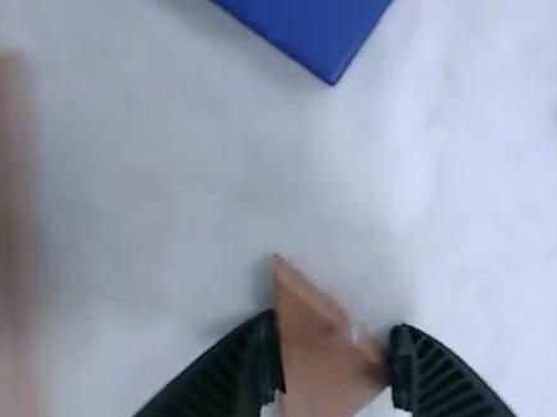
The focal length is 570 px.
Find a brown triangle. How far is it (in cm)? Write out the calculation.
Position in the image: (335, 373)
Opposite edges: (282, 362), (383, 357)
Apparent span = √((383 − 282)² + (362 − 357)²) = 101 px
Actual span ≈ 2.2 cm
Depth = focal length × actual span ÷ apparent span = 570 × 2.2 ÷ 101 = 12.4 cm
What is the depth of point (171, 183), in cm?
11.3
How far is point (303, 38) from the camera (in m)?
0.101
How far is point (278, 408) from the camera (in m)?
0.139
